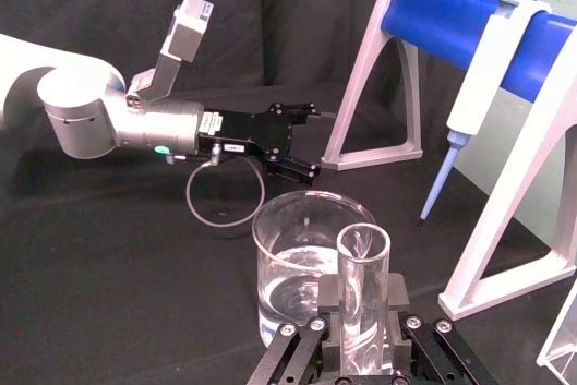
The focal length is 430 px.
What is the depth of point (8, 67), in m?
0.42
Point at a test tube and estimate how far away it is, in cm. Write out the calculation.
Location: (362, 242)
Opposite edges: (339, 298), (386, 298)
Apparent size = 386 - 339 = 47 px
Actual size ≈ 1.5 cm
Depth = focal length · actual size / apparent size = 430 · 1.5 / 47 = 13.7 cm
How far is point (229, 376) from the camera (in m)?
0.34
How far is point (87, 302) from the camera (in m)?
0.40
